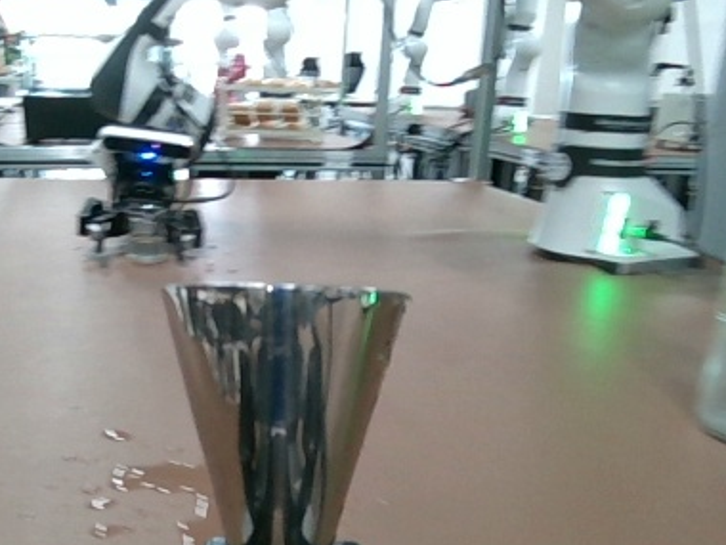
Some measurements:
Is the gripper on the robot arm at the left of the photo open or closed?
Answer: It appears to be open.
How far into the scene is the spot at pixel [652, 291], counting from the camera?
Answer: 0.881 m.
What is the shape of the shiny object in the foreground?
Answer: It has a conical shape that is wide at the top and narrows towards the bottom.
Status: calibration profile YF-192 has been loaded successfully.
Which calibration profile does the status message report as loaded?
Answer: The status message reports that calibration profile YF-192 has been loaded.
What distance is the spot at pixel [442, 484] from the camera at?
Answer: 0.432 m.
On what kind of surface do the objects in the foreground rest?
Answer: The objects rest on a smooth, brown tabletop.
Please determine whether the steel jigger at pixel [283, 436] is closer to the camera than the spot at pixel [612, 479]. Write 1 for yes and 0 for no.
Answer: 1
